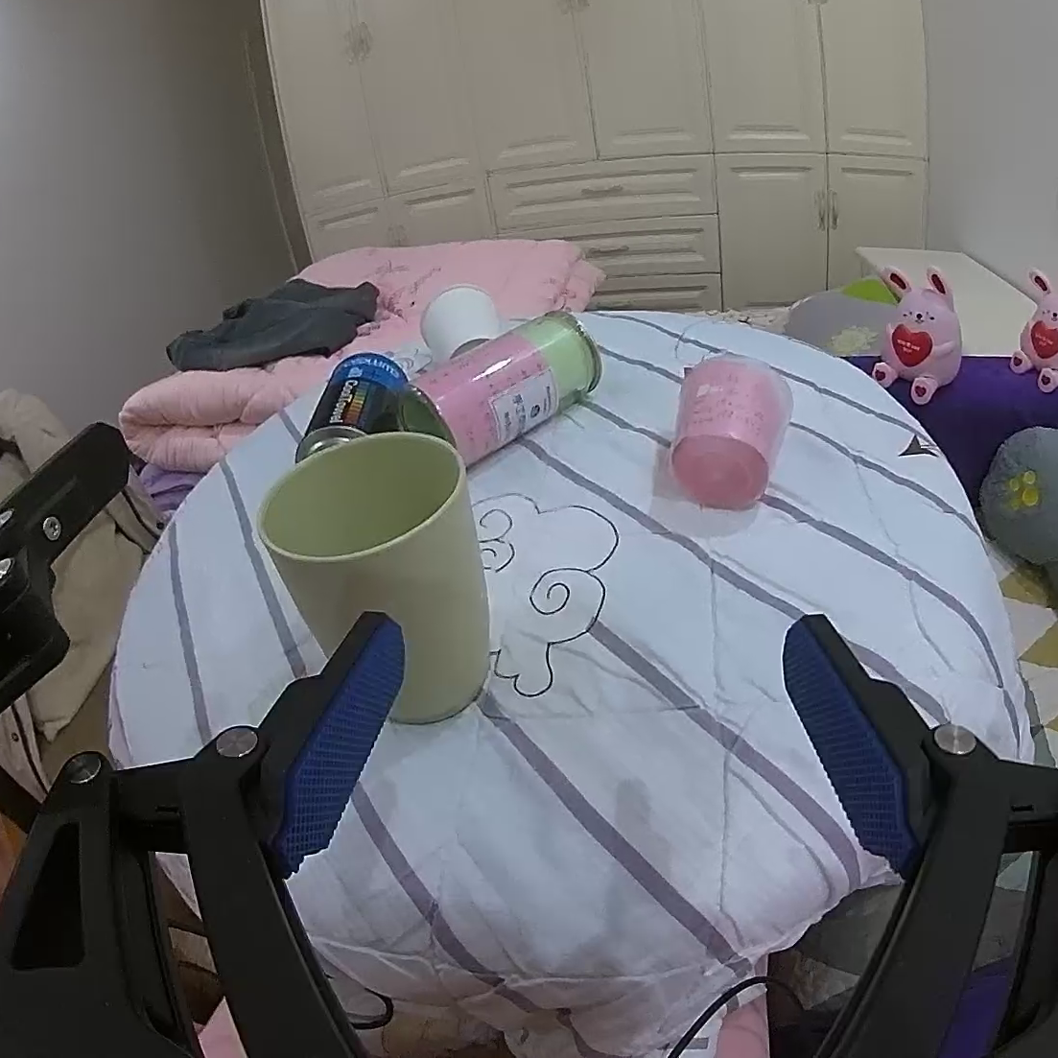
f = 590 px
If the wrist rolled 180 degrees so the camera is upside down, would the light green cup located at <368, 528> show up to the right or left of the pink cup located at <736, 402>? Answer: Right
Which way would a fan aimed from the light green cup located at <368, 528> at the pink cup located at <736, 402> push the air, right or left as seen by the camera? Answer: Right
